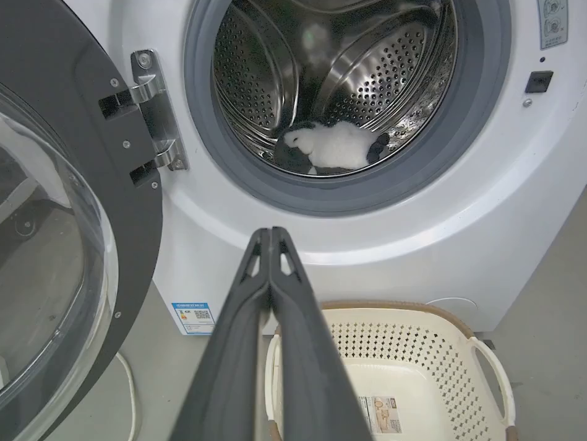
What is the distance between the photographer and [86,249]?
0.264 metres

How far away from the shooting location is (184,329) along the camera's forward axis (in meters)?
0.591

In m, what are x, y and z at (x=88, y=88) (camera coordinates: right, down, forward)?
(-0.177, -0.114, 0.240)

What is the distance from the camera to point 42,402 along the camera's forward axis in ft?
0.732

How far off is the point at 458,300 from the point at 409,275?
116 mm

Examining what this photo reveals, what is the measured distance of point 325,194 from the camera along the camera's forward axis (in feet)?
1.450

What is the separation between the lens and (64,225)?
255 millimetres

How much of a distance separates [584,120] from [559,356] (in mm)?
472

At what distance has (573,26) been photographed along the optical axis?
288mm

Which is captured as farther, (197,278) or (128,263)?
(197,278)

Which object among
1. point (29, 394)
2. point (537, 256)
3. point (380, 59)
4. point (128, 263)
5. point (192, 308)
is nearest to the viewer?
point (29, 394)

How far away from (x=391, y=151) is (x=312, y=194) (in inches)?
5.83

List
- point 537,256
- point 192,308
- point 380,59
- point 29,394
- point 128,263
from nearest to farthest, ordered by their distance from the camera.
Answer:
point 29,394 → point 128,263 → point 537,256 → point 192,308 → point 380,59

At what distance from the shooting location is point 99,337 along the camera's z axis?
0.234 m

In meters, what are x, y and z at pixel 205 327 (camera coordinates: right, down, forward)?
(-0.175, 0.211, 0.585)

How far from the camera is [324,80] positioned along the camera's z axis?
2.153 ft

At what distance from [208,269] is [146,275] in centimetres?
12.5

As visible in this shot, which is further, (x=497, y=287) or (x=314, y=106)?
(x=314, y=106)

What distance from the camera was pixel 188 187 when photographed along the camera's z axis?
1.315 feet

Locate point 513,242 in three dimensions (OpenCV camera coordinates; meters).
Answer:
(0.305, 0.030, 0.441)

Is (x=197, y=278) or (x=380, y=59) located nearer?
(x=197, y=278)

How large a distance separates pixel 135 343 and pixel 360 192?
1.838 ft

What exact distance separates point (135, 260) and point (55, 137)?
0.158 m
